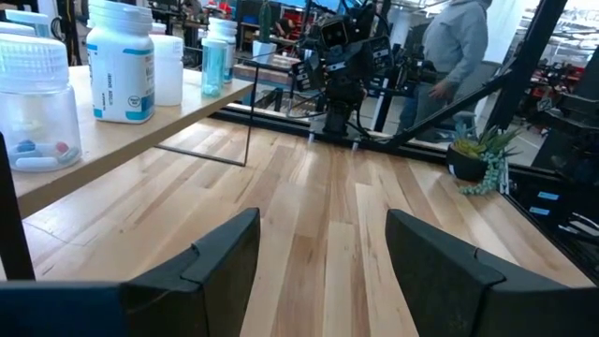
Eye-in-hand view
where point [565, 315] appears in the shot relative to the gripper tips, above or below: below
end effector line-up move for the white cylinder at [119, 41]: left by 13.4 centimeters / up by 6.8 centimeters
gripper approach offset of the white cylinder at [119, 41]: 12.4 centimeters
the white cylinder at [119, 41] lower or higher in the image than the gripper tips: higher
